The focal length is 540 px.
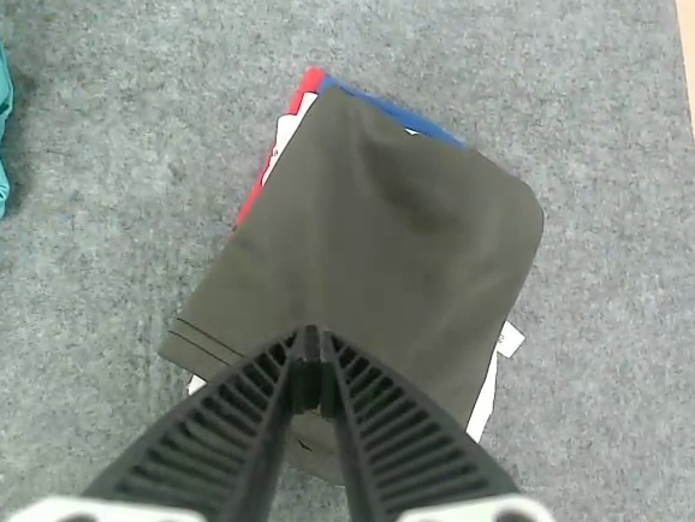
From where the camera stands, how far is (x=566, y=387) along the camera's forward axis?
37.3 cm

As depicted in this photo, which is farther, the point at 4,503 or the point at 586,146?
the point at 586,146

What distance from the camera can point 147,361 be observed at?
293 mm

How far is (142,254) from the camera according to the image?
300 millimetres

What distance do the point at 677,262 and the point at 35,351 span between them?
0.436 m

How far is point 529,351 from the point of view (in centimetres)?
36.8

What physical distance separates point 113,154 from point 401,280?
173 millimetres

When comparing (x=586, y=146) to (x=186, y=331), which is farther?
(x=586, y=146)

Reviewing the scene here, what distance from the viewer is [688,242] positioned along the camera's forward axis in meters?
0.420

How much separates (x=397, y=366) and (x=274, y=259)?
8.0 centimetres

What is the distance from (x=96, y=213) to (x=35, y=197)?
0.030 metres

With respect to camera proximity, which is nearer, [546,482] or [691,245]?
[546,482]

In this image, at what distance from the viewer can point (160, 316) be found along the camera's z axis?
0.980 ft

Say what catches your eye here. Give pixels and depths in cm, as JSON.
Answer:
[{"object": "dark shirt", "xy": [376, 235], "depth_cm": 27.3}]

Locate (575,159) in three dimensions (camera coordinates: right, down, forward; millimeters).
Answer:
(168, -75, 397)

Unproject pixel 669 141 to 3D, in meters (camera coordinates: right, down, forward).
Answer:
(0.254, -0.095, 0.425)

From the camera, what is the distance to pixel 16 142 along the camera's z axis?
0.289 metres

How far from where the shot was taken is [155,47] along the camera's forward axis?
31.4 cm
